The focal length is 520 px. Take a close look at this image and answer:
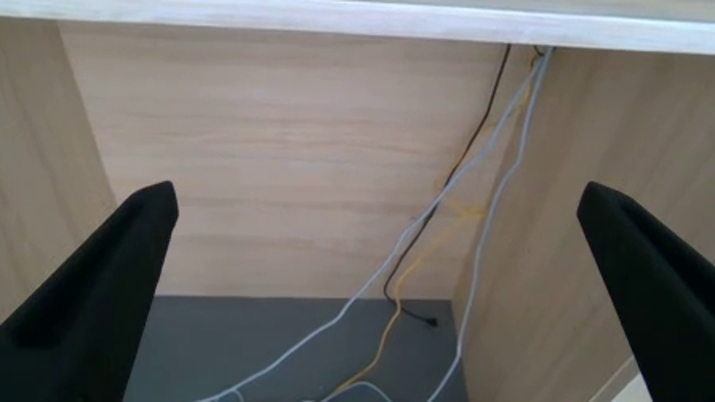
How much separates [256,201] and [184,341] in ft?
1.262

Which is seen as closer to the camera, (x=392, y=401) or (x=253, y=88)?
(x=253, y=88)

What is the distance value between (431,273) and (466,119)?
417 mm

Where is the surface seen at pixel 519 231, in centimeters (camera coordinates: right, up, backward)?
(27.8, -5.4, -92.4)

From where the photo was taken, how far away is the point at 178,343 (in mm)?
1172

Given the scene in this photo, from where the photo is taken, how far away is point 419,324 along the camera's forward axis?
1249mm

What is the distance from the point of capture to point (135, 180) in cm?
100.5

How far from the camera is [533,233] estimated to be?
2.869 feet

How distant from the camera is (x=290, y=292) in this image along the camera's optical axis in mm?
1263

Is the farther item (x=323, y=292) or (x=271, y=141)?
(x=323, y=292)

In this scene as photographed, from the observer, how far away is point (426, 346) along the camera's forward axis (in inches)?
47.75

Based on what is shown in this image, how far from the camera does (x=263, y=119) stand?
92.0 centimetres

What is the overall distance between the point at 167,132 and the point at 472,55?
528mm

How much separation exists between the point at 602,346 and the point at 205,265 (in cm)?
82.0

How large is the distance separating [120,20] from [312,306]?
1.046 metres

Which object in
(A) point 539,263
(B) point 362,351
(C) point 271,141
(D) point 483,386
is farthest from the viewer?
(B) point 362,351

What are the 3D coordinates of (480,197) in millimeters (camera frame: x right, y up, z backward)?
(242, 4, -1053)

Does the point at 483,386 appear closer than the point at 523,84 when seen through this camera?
No

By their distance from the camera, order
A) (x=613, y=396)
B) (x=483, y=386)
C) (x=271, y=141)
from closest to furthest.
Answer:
1. (x=613, y=396)
2. (x=271, y=141)
3. (x=483, y=386)

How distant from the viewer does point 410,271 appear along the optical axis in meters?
1.217

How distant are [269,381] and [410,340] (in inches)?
12.92

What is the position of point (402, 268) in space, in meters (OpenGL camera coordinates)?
(0.103, -0.154, -1.204)

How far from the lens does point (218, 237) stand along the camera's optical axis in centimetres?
112.2
